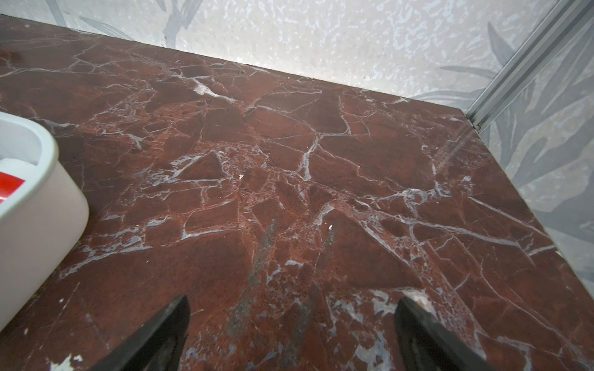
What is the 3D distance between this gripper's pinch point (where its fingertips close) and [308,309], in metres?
0.07

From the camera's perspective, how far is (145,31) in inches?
15.33

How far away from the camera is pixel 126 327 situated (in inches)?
5.26

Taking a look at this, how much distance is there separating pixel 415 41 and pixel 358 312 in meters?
0.41

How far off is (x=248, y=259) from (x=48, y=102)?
0.30m

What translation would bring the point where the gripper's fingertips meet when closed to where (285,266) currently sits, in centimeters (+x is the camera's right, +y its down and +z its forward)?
(-0.4, 1.1, 7.6)

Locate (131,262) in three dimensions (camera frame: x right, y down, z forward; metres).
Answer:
(-0.118, 0.053, 0.157)

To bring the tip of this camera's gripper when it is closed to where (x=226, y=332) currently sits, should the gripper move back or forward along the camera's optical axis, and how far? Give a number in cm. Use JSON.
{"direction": "forward", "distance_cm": 4.5}

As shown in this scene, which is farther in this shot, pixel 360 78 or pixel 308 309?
pixel 360 78

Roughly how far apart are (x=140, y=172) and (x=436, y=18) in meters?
0.47

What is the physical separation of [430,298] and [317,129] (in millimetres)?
212

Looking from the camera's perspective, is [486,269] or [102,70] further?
[102,70]

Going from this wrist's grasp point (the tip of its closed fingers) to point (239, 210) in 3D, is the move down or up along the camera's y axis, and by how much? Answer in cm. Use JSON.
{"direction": "up", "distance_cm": 3.0}

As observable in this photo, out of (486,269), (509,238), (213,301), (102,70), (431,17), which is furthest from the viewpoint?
(431,17)

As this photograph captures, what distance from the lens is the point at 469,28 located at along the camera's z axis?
0.34m

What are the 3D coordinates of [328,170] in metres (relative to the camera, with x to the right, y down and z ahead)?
(0.045, -0.017, 0.244)

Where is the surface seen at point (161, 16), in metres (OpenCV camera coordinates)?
(-0.227, -0.281, 0.370)

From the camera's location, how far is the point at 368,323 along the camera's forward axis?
0.508 ft

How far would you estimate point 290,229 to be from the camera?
192mm

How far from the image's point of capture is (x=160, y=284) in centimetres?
15.1

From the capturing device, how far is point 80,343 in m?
0.13

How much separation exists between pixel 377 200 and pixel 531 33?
0.39 meters

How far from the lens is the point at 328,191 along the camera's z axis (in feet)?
0.74

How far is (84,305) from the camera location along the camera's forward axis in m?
0.14

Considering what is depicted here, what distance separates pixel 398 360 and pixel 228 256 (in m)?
0.14

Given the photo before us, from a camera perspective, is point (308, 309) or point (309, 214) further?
point (309, 214)

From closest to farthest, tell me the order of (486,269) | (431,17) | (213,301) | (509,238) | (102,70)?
1. (213,301)
2. (486,269)
3. (509,238)
4. (102,70)
5. (431,17)
